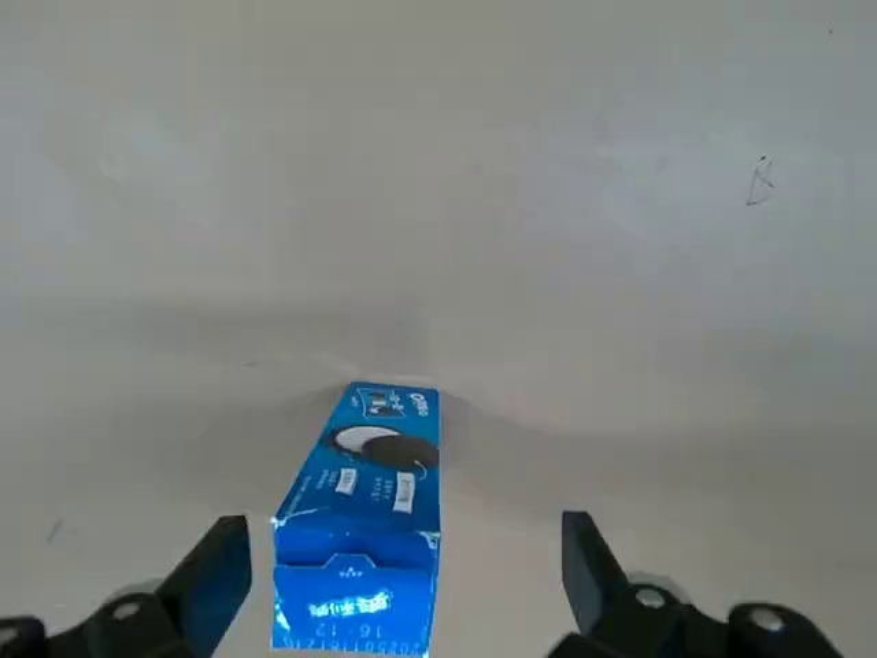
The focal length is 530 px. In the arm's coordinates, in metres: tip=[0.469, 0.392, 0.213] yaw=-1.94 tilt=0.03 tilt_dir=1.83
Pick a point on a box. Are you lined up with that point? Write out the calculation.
Box: at (358, 528)
Going straight down, the gripper lands at: (435, 372)
Gap right in the image ≈ -0.021 m
Gap up in the image ≈ -0.020 m
Image right, in the arm's axes = (cos(yaw), sin(yaw)) = (cos(-1.94), sin(-1.94)) = (-0.361, -0.933)
Image up, in the arm's axes = (-sin(yaw), cos(yaw)) = (0.933, -0.361)
Move = gap right × image right + gap up × image up = -0.021 × (-0.361, -0.933) + (-0.020) × (0.933, -0.361) = (-0.011, 0.027) m
New position = tip + move = (0.469, 0.392) + (-0.011, 0.027) = (0.458, 0.419) m
Length of the move = √((-0.011)² + 0.027²) = 0.029 m
Lined up (within 0.02 m)? 0.029 ≥ 0.02, so no
